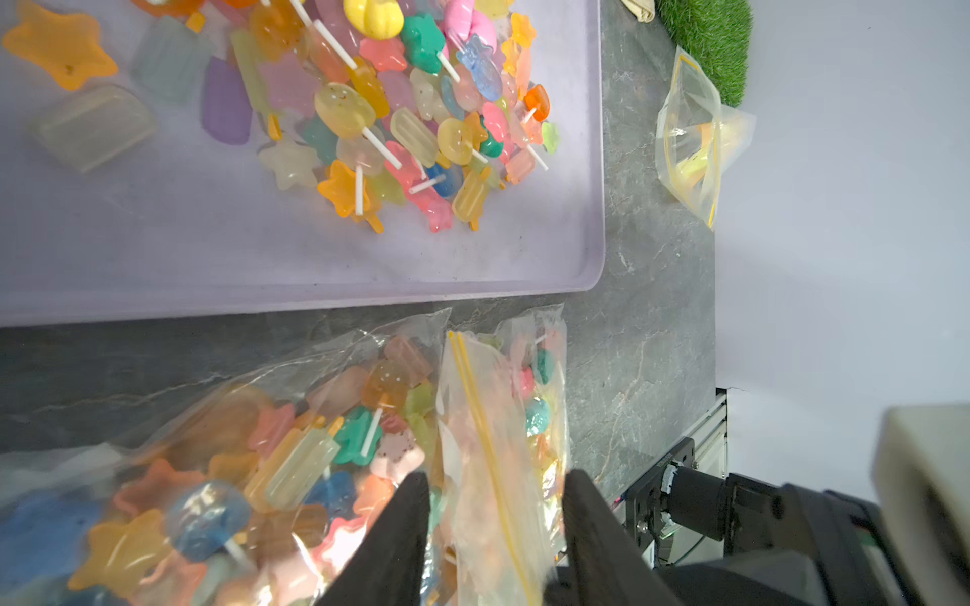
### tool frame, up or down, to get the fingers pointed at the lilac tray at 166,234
up

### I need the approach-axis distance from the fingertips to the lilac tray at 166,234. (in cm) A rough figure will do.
5 cm

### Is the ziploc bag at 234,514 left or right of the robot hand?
left

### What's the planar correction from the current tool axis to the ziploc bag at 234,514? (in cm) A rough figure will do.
9 cm to the left, then 3 cm down

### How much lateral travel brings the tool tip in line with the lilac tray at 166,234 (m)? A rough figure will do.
0.11 m to the left

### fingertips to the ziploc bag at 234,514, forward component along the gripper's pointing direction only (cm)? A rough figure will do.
1 cm

